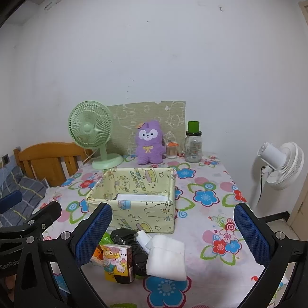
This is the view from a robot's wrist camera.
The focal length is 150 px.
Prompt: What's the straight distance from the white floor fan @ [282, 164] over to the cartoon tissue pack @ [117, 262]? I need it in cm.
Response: ~80.9 cm

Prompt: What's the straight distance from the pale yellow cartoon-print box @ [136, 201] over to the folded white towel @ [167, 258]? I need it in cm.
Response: ~12.5 cm

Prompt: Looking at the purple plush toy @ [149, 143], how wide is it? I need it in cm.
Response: ~12.6 cm

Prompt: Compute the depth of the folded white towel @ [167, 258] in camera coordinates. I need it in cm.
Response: ~21.9 cm

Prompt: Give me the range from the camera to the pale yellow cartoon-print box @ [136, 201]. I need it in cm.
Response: ~27.4 cm

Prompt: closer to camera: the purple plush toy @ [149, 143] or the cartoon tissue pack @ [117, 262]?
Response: the cartoon tissue pack

